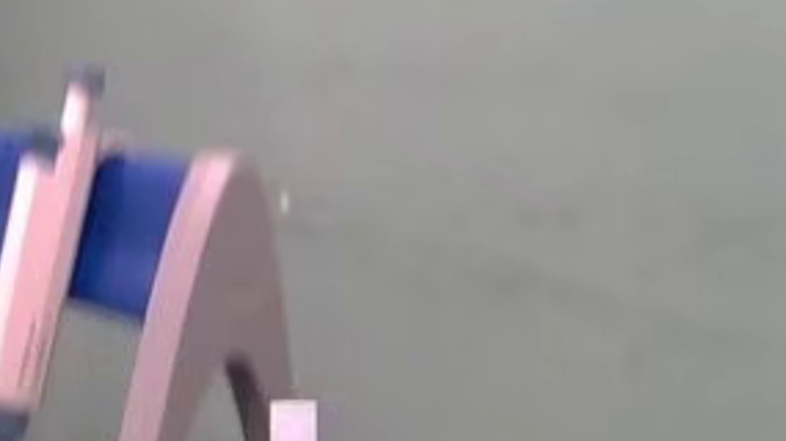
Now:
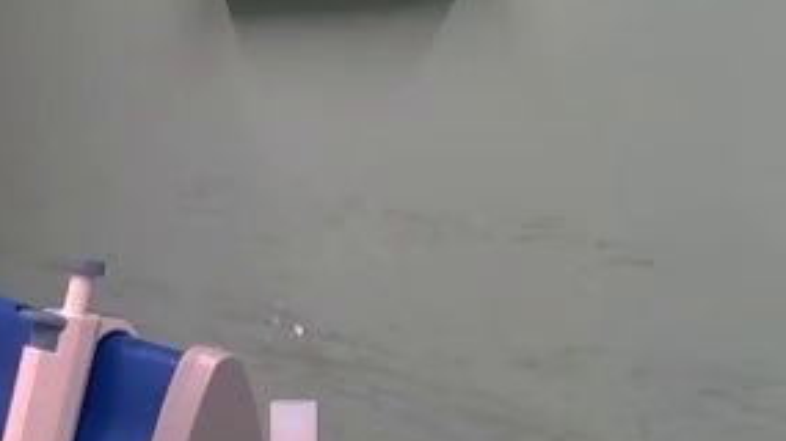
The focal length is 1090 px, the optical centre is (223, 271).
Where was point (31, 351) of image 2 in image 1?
[28, 167]
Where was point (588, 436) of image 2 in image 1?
[588, 287]
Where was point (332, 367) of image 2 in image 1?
[320, 237]
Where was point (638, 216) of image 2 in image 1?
[643, 56]
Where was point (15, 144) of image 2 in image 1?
out of view
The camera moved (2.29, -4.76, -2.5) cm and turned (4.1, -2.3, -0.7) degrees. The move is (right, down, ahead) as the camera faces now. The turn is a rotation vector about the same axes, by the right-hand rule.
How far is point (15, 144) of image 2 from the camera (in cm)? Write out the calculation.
Match in image 1: out of view, so can't triangulate
Depth by eye ≈ 117.7 cm
